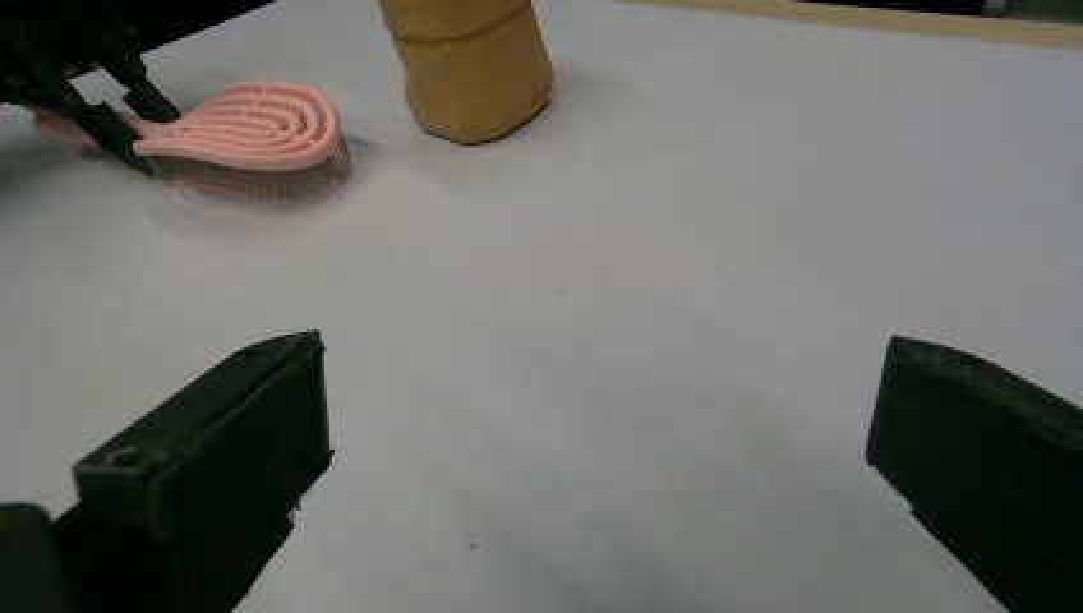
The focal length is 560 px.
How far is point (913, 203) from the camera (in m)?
0.224
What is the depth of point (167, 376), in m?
0.215
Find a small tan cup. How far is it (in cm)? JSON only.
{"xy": [468, 42], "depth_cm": 26.9}
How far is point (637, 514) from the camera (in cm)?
15.2
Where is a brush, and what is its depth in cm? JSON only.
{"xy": [256, 146], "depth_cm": 27.7}
